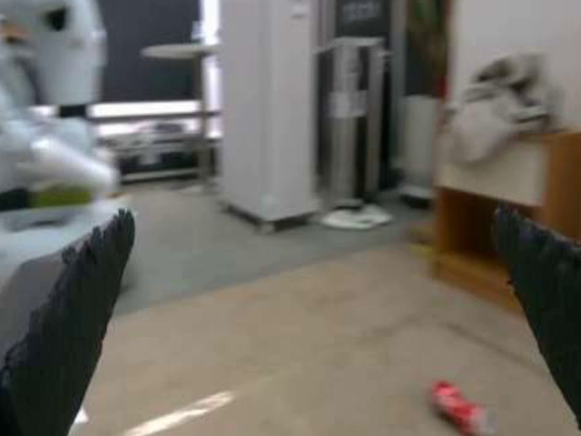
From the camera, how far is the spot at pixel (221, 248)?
Approximately 2.00 meters.
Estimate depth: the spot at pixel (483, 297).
Around 1.51 meters.
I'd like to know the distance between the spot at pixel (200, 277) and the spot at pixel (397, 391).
Straight line: 0.89 meters.
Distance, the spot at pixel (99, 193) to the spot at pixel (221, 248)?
0.63 meters or so.
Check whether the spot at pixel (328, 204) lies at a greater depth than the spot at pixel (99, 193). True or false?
true
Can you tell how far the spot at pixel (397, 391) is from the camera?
Looks like 1.07 meters.
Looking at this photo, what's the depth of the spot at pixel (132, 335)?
It's about 1.31 meters away.
